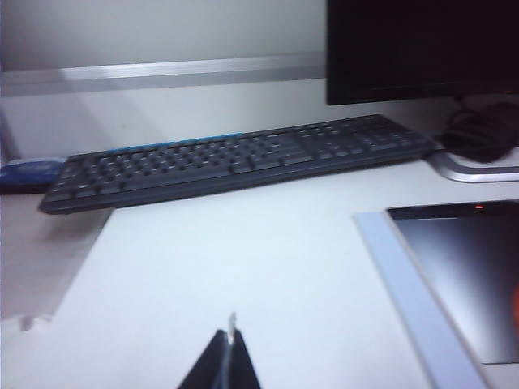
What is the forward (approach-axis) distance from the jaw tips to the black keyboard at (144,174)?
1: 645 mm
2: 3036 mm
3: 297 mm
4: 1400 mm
3
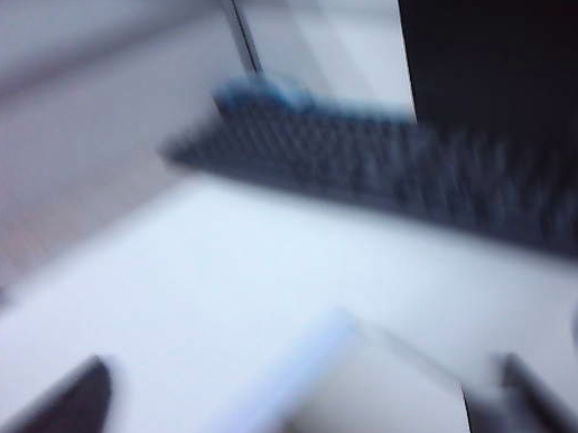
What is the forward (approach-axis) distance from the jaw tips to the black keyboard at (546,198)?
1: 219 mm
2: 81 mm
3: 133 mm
1
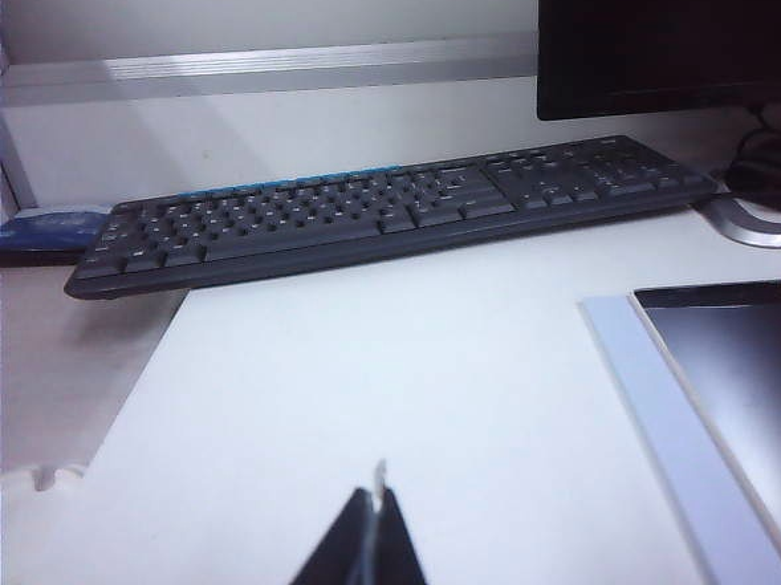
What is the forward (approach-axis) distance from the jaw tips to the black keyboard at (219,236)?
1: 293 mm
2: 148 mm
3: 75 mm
1
